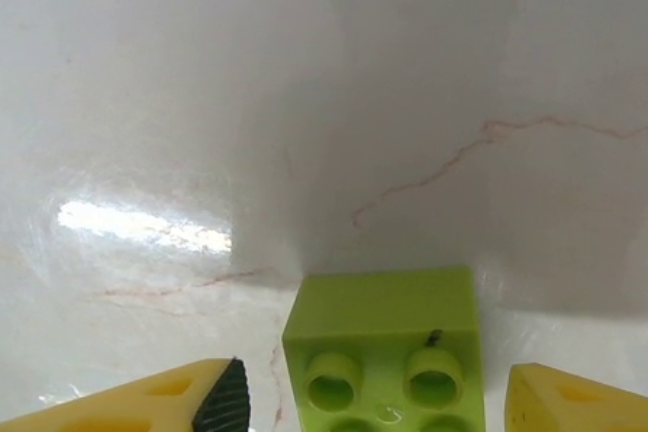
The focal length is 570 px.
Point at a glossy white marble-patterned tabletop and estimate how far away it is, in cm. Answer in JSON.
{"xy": [515, 9], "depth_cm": 8.8}
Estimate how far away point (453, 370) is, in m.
0.086
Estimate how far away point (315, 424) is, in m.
0.095
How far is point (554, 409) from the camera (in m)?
0.073
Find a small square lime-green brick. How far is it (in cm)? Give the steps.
Position in the image: (387, 373)
Edge pixels: (291, 386), (482, 375)
Apparent size = √((482 - 291)² + (386 - 375)²) = 191 px
Physical size ≈ 3.1 cm
Distance from the camera = focal length × physical size / apparent size = 570 × 3.1 / 191 = 9.3 cm
